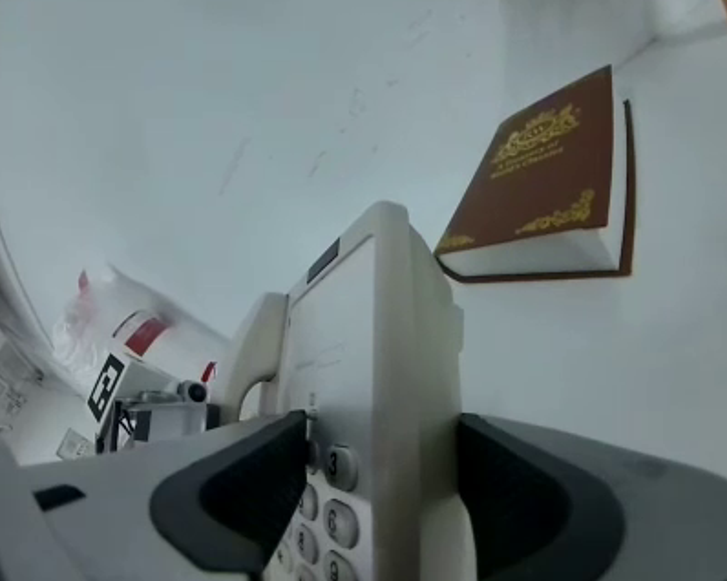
In the comparison between the surface at [280, 46] and the surface at [324, 329], the closer to the camera is the surface at [324, 329].
Along the optical axis, the surface at [523, 280] lies beyond the surface at [594, 216] by 8.2 cm.
Straight-line distance, the surface at [302, 242] to the surface at [523, 280]: 38.9 cm.
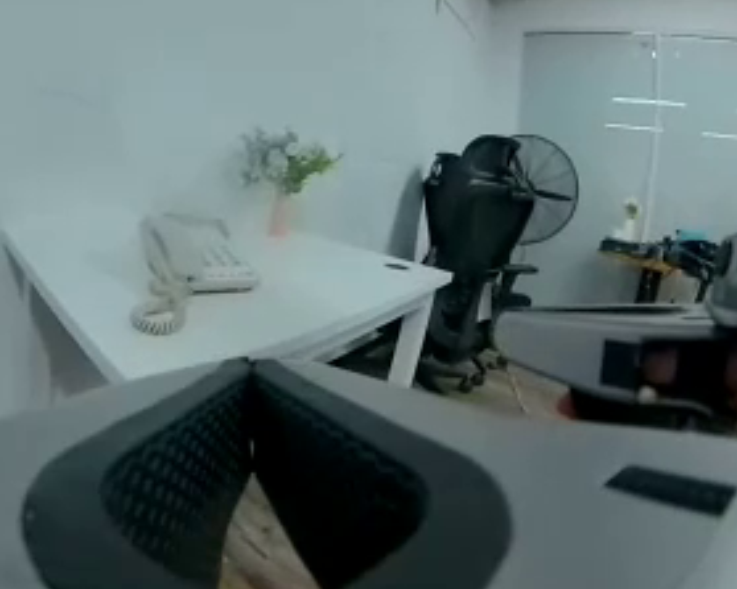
In the comparison between the surface at [455, 347] and the surface at [43, 400], the closer to the camera is the surface at [43, 400].
Along the optical axis, the surface at [574, 80] lies beyond the surface at [365, 64] by 149.5 cm.
Straight-line distance, the surface at [574, 80] to the surface at [455, 347]: 271.0 cm.
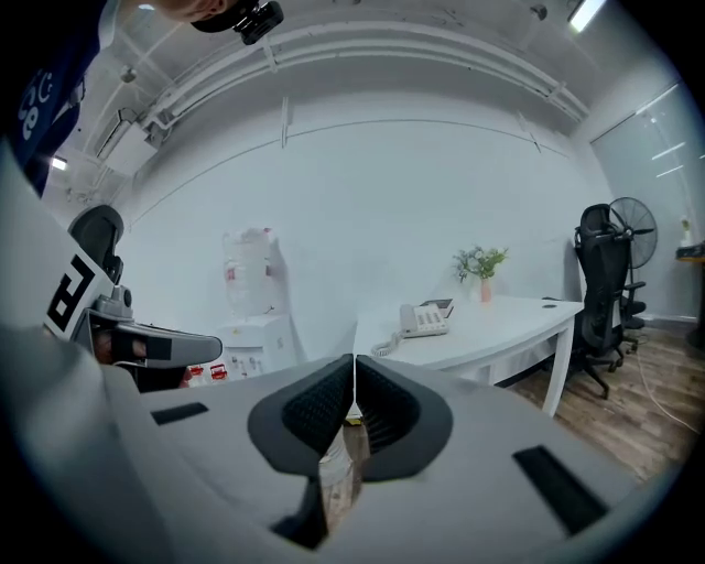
Straight-line distance, the surface at [462, 141] to the surface at [371, 148]: 76.8 cm.
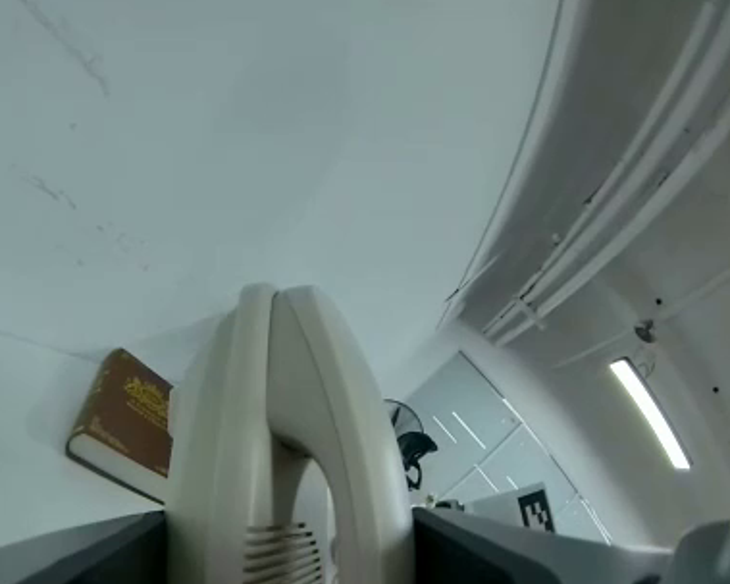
Straight-line distance, the surface at [447, 376] to the surface at [365, 311]: 263.1 cm.
